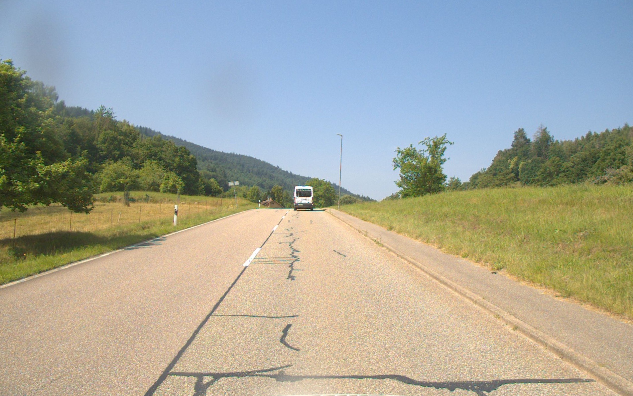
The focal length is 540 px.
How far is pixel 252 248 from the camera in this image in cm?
1598

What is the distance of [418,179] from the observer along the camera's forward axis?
2120 inches

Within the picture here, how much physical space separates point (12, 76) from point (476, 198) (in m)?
16.4

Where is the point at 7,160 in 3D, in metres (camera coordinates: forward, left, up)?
(13.51, 7.75, 0.89)

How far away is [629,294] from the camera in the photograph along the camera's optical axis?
6.96m

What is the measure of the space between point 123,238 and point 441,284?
13276 mm

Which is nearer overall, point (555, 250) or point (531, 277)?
point (531, 277)

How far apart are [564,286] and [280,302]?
4335 mm

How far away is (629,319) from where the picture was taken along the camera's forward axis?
21.6 feet

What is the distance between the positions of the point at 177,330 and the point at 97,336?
88cm

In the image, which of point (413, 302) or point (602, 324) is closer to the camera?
point (602, 324)

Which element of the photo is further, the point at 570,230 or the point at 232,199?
the point at 232,199

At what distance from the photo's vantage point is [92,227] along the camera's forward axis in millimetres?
23273

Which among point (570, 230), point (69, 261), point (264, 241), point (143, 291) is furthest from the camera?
point (264, 241)

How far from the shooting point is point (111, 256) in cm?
1394

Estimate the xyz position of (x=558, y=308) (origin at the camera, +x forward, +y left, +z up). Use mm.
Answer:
(7203, -3256, -1414)

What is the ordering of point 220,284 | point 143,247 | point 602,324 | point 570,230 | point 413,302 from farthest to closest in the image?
point 143,247 → point 570,230 → point 220,284 → point 413,302 → point 602,324

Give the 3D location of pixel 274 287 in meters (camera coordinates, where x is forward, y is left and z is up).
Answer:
(9.44, 0.73, -1.49)

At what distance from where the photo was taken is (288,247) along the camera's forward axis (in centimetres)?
1658

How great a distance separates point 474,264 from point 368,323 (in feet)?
19.6

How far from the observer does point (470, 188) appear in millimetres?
27966

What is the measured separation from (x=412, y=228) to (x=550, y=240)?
962 centimetres

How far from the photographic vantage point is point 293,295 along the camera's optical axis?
28.2ft
